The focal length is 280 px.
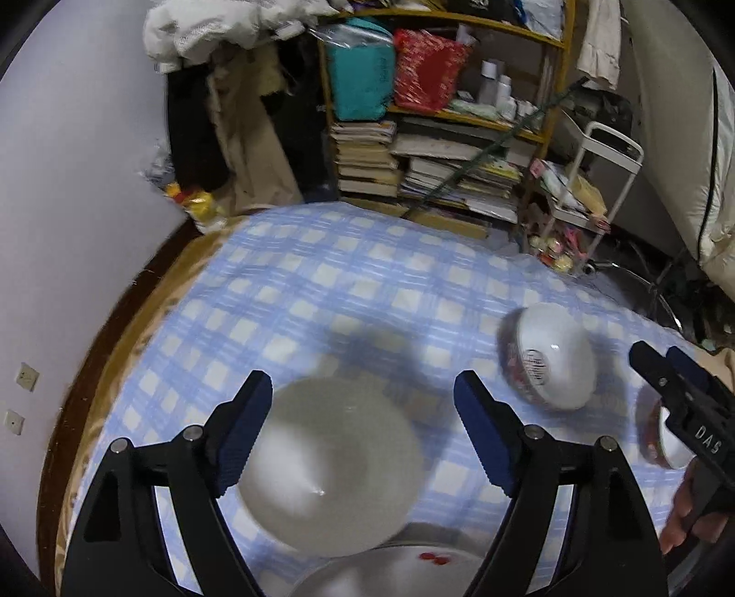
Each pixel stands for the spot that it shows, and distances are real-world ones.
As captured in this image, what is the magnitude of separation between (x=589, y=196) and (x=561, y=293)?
1.584ft

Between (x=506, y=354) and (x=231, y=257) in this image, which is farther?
(x=231, y=257)

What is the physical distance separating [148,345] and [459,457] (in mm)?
390

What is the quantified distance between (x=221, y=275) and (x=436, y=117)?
0.751 metres

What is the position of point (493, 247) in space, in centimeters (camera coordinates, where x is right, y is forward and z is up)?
(45.0, 93.3, 18.2)

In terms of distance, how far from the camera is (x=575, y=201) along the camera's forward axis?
58.3 centimetres

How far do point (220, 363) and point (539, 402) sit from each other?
1.042 feet

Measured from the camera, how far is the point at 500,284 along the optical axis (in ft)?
1.062

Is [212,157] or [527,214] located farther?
[527,214]

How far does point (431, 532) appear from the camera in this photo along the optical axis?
0.177m

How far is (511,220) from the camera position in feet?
2.832

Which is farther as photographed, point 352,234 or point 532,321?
point 352,234

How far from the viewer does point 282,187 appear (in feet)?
2.993

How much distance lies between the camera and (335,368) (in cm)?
26.8

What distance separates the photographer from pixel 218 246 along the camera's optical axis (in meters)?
0.401

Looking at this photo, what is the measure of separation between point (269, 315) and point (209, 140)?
0.732 m

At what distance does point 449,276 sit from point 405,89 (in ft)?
2.123

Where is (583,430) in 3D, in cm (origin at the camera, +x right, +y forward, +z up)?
(22.6, 20.9, -13.7)

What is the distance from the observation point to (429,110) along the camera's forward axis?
0.674 meters

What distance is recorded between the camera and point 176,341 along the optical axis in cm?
29.5

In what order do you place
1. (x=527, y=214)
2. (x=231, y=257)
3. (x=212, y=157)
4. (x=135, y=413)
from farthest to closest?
1. (x=527, y=214)
2. (x=212, y=157)
3. (x=231, y=257)
4. (x=135, y=413)

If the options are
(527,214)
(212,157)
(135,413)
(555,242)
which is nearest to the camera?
(135,413)

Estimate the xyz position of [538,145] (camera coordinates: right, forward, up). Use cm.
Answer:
(51.9, 65.4, 46.4)
